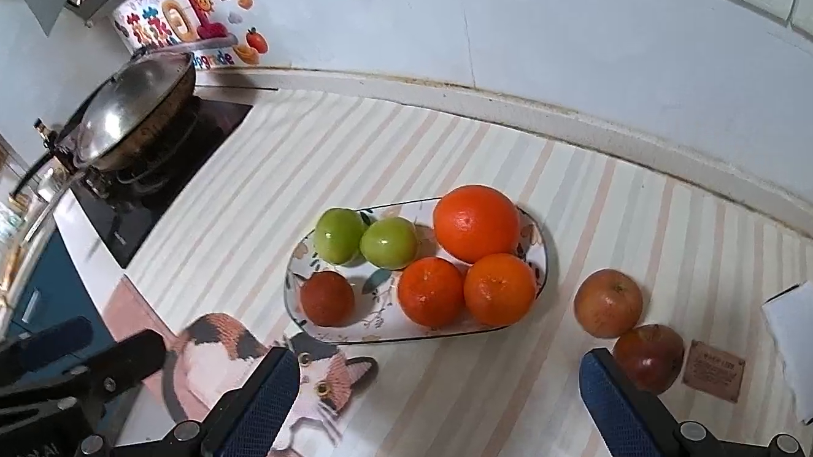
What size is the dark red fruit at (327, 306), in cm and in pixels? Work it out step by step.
True size ≈ 5.5 cm
Edges: (327, 270), (327, 327)
Size in the image = 327 - 270 = 57 px
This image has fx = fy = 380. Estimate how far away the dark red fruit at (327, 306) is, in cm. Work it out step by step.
Depth = focal length × true size / size in the image = 380 × 5.5 / 57 = 36.7 cm
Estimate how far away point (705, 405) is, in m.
0.281
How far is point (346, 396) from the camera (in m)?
0.351
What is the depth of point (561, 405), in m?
0.315
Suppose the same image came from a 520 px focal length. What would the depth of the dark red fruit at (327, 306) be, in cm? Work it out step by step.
Depth = focal length × true size / size in the image = 520 × 5.5 / 57 = 50.2 cm
